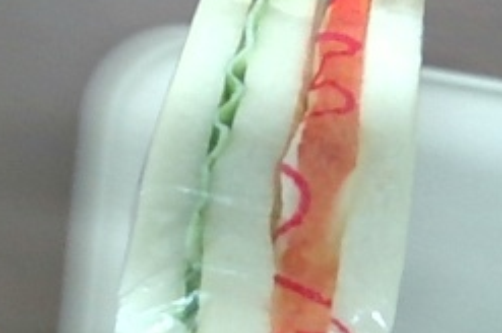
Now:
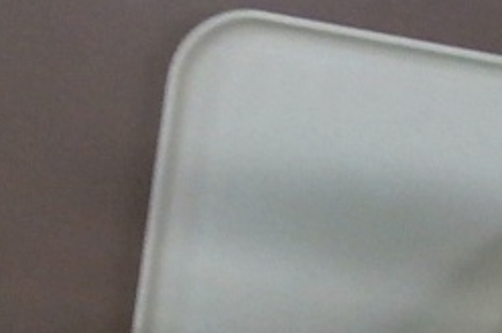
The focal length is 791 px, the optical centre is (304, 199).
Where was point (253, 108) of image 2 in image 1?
hidden
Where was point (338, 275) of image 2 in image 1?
out of view
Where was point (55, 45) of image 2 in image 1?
out of view
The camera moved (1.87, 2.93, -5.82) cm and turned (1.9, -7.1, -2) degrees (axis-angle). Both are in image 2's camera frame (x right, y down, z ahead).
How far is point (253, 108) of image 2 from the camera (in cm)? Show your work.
Match in image 1: hidden, so can't triangulate
Depth by eye ≈ 33.8 cm
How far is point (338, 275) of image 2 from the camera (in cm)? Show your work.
Match in image 1: out of view, so can't triangulate
Depth by eye ≈ 35.2 cm
